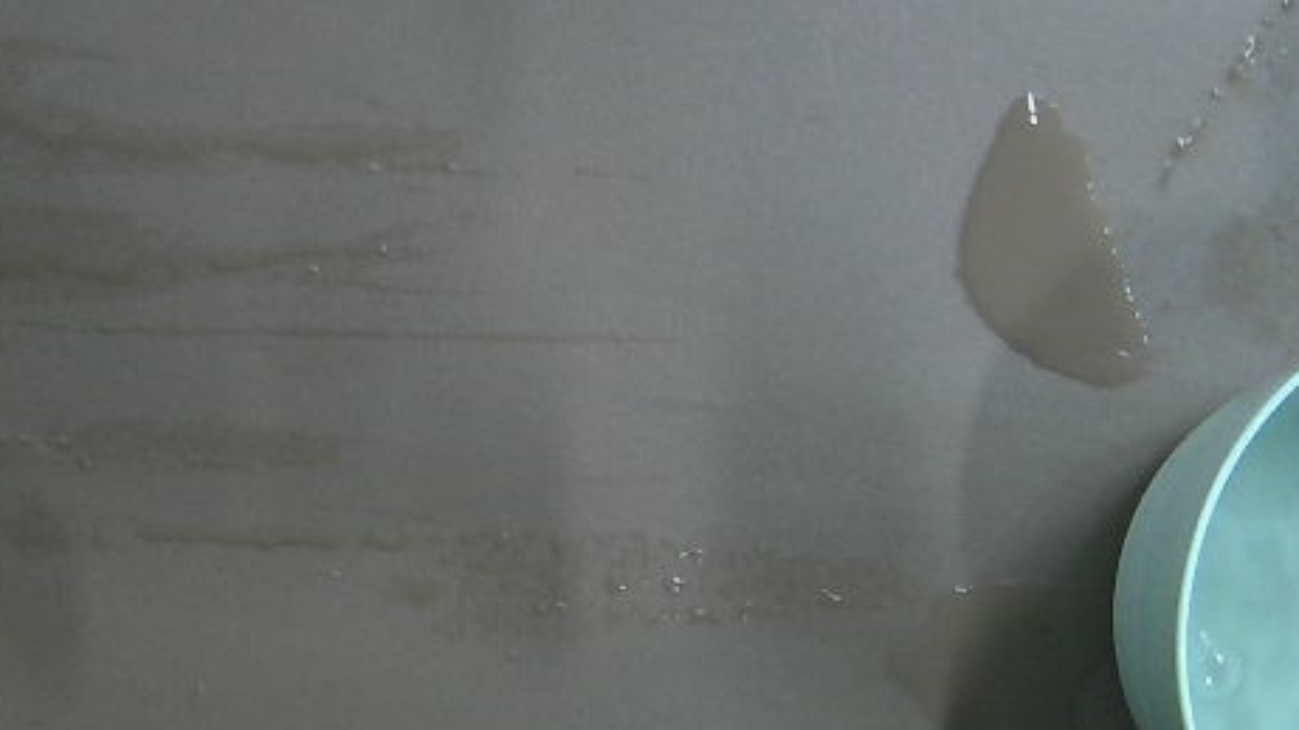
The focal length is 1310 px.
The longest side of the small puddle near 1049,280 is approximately 0.05 m.
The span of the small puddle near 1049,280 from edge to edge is 0.03 m.
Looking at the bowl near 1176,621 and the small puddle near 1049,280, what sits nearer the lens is the bowl.
